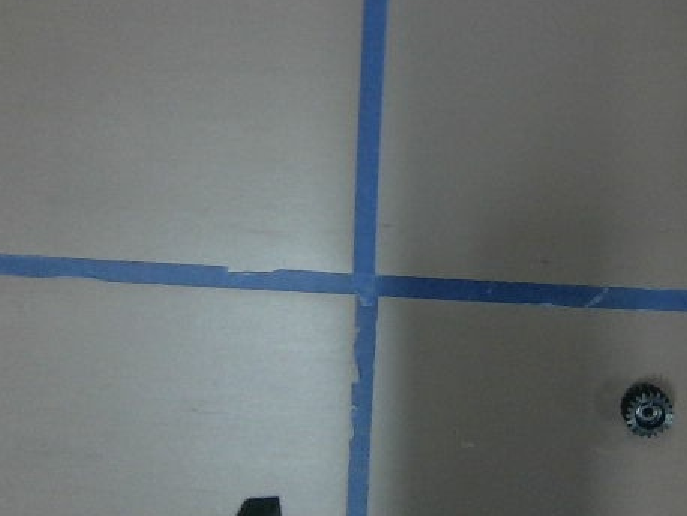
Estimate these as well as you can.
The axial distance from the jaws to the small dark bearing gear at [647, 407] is 15.0cm.
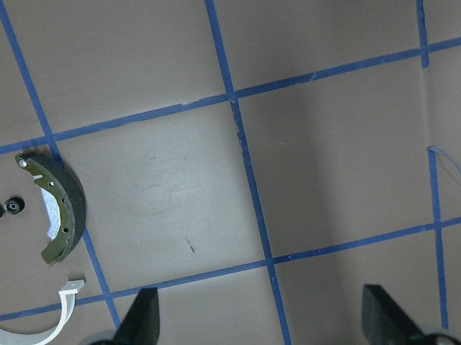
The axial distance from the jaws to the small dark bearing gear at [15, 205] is 27.8cm.
